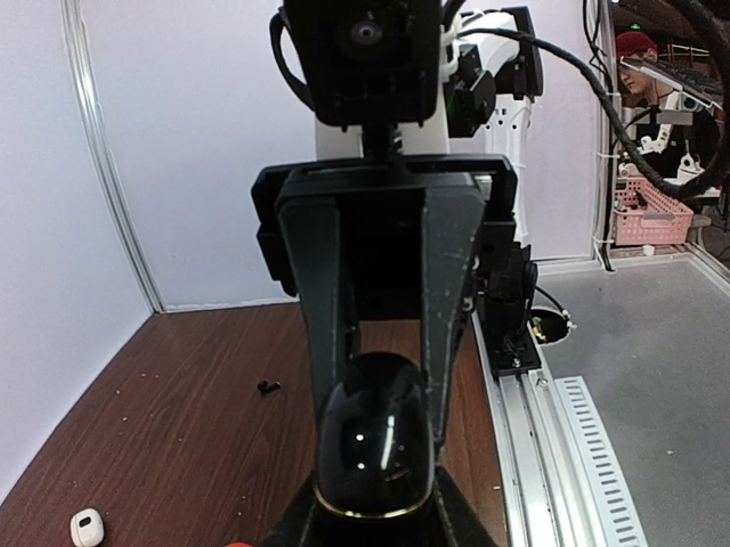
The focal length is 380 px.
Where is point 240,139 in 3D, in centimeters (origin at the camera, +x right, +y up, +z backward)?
(-25.5, 27.6, -66.0)

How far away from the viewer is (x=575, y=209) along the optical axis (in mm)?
661

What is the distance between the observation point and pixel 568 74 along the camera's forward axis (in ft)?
1.78

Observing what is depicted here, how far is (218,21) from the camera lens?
55.0 cm

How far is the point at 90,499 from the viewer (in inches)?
14.00

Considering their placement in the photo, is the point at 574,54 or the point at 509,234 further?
the point at 574,54

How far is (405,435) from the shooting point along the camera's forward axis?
0.256ft

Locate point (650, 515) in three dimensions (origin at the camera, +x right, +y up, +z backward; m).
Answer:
(0.263, -0.220, -0.255)

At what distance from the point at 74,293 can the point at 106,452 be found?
0.35 m

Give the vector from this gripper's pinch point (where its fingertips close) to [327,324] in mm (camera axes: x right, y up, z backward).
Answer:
(-15, 42, -16)

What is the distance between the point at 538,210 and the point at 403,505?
0.70m

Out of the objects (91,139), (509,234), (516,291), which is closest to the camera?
(509,234)

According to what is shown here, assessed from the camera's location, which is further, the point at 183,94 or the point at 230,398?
the point at 183,94

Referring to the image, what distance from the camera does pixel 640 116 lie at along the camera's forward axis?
21.06 inches

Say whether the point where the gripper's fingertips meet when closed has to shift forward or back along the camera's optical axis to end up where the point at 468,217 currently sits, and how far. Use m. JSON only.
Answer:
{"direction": "forward", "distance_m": 0.028}

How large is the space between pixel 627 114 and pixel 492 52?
425mm

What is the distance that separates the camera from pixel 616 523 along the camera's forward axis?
0.858ft

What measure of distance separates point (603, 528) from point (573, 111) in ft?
2.08

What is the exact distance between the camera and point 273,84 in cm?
60.8

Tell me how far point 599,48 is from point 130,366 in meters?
1.03

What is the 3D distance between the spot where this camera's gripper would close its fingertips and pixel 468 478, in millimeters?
313

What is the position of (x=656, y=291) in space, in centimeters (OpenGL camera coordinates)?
(50.3, -1.0, -56.0)

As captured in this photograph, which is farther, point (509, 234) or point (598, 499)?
point (598, 499)

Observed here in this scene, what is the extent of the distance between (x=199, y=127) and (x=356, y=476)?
2.486 ft

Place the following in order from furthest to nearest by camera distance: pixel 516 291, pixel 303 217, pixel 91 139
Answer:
pixel 91 139
pixel 516 291
pixel 303 217

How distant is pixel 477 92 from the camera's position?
0.741 ft

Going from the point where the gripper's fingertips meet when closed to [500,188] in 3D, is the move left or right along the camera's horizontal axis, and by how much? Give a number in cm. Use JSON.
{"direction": "right", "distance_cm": 4.8}
